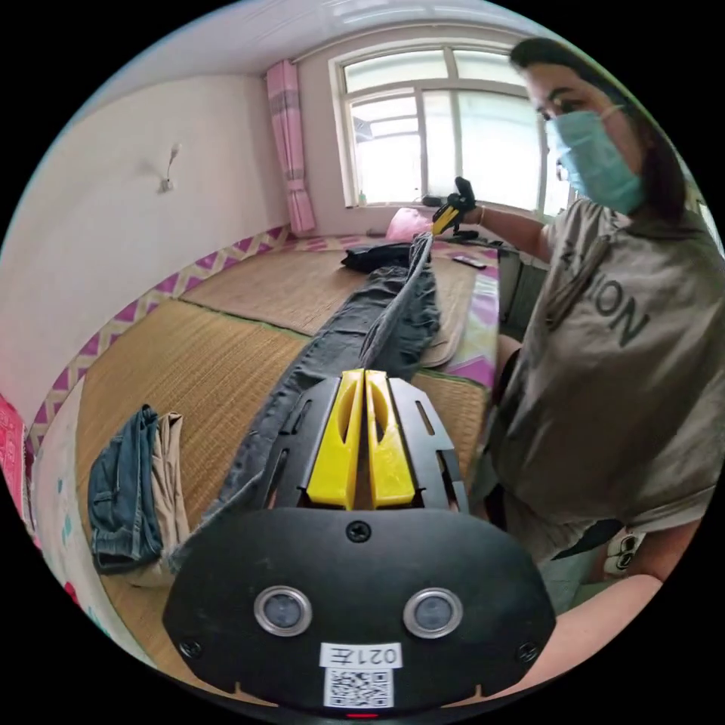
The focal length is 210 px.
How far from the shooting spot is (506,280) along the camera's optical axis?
5.092ft

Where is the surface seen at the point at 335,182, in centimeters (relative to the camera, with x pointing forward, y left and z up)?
(164.8, 28.7, 185.8)

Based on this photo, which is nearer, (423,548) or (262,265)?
(423,548)

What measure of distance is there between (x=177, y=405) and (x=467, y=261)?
60.30 inches

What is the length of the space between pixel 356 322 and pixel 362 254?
1.716ft

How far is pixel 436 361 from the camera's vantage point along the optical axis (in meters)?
0.517

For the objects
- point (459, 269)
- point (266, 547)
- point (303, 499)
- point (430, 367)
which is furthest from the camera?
point (459, 269)

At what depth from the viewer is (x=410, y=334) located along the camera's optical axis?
56.9 cm

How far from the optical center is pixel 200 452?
0.368 meters

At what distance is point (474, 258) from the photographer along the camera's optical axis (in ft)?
3.862

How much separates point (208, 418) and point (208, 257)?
1.919m

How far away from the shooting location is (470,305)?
0.727 metres

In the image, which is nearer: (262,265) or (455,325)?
(455,325)

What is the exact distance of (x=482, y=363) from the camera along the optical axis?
1.653 ft

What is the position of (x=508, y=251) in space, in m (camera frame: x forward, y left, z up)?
(1.367, -1.188, 0.956)

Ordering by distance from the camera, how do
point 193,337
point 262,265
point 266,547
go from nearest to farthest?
1. point 266,547
2. point 193,337
3. point 262,265

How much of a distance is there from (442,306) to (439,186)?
1622 mm

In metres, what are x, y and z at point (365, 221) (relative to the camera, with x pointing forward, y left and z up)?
(1.821, -0.008, 1.442)

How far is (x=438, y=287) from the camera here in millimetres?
853

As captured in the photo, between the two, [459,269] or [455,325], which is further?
[459,269]

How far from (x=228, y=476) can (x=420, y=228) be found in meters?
1.608

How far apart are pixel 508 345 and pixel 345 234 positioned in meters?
1.929

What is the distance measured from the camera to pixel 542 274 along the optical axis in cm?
129.4
